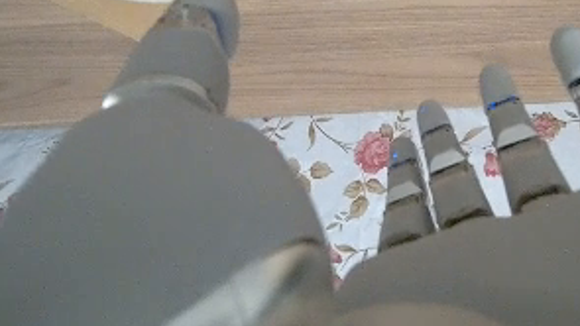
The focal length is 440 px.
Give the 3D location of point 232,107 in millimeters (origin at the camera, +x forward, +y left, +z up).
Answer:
(523, 60, 61)

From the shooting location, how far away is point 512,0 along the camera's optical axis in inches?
13.20

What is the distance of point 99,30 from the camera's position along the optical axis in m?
0.43

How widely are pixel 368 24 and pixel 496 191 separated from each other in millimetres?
200

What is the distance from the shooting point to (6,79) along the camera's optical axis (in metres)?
0.51

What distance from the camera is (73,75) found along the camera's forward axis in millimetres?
496

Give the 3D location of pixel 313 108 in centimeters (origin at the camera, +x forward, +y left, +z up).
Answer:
(51.0, -3.1, 5.9)

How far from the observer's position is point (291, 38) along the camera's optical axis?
0.41m

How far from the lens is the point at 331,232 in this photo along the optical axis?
45.4 cm

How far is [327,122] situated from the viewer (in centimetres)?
50.9

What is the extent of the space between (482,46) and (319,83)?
6.81 inches

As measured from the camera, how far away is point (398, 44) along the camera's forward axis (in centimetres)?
39.9

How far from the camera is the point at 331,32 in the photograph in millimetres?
397

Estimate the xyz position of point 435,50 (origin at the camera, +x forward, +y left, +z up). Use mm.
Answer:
(400, -143, 101)
